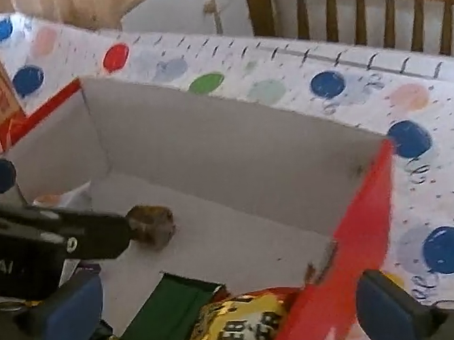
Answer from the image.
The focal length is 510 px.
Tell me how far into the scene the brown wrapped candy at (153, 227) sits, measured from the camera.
383 mm
